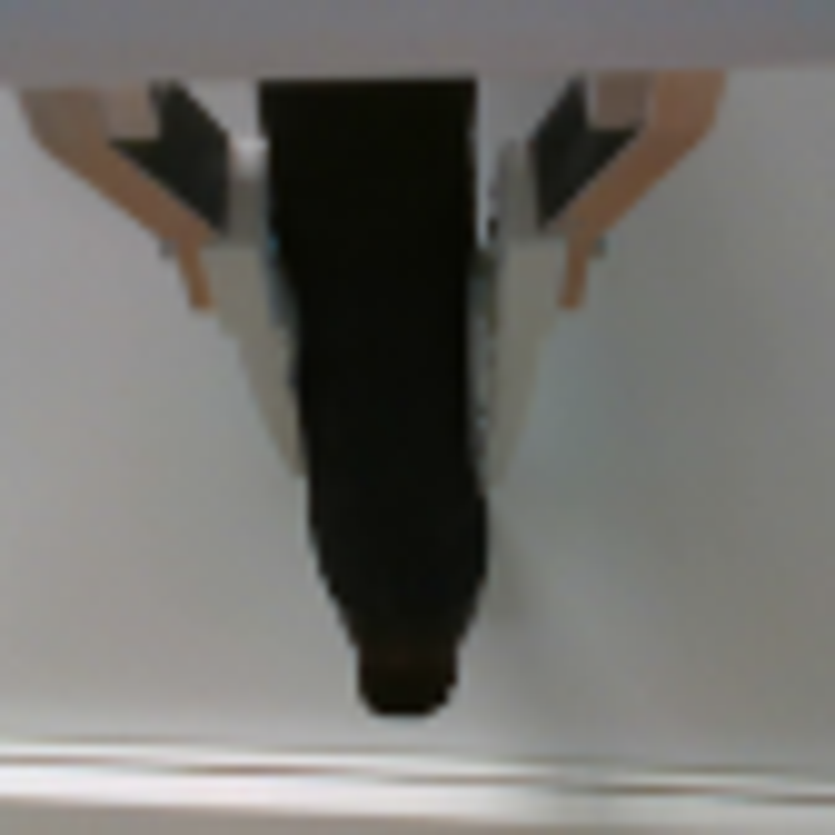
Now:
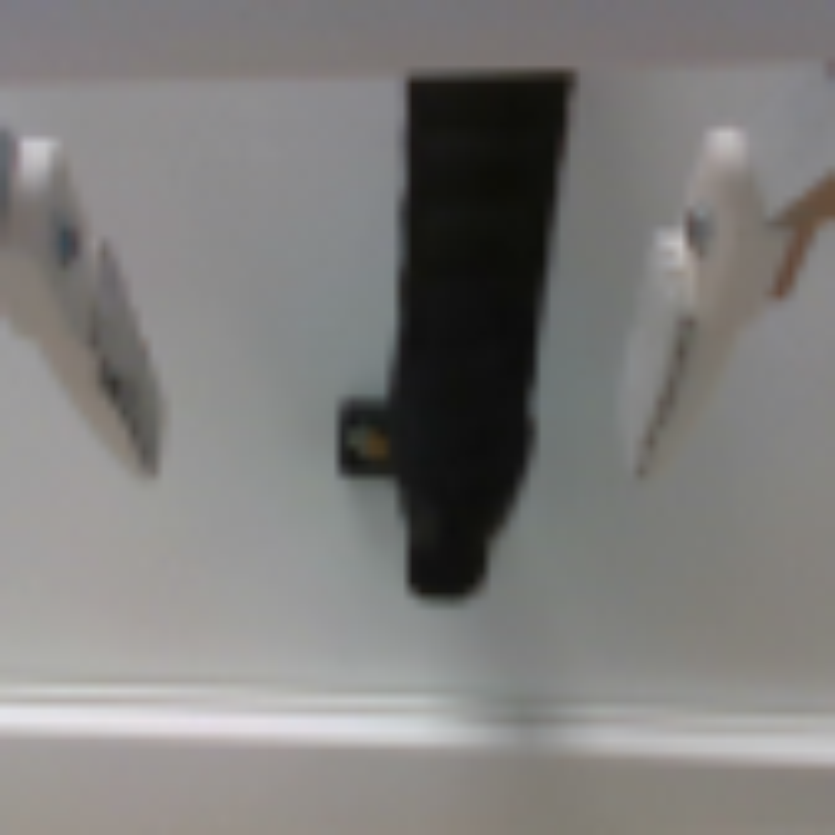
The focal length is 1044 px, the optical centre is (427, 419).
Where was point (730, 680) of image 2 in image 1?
[160, 708]
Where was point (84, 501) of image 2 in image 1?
out of view
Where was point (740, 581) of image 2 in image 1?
[122, 608]
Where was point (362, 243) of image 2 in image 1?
out of view
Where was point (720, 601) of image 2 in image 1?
[111, 628]
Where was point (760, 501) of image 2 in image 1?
[104, 525]
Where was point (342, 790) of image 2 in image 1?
out of view
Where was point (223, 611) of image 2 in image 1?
out of view
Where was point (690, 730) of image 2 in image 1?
[120, 761]
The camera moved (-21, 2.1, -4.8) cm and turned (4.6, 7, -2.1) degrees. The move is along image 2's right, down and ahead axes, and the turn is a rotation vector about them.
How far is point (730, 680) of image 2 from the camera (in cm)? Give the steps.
Same point in image 1: (160, 708)
Lens distortion: small
Without the rotation = (160, 708) rotated by (-4.6, -7, 2.1) degrees = (-3, 802)
Disparity in x = -3 - 730 = -733 px
Pixels from centre = -3 - 427 = -430 px
Depth = (focal length · move right - pixels from centre · move ahead) / disparity = (1044 · (-21) - (-430) · (-4.8)) / (-733) = (-21924 - 2064) / (-733) = -23988 / (-733) = 32.7 cm
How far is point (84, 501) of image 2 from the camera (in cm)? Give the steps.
Same point in image 1: out of view, so can't triangulate
Estimated depth ≈ 30.1 cm
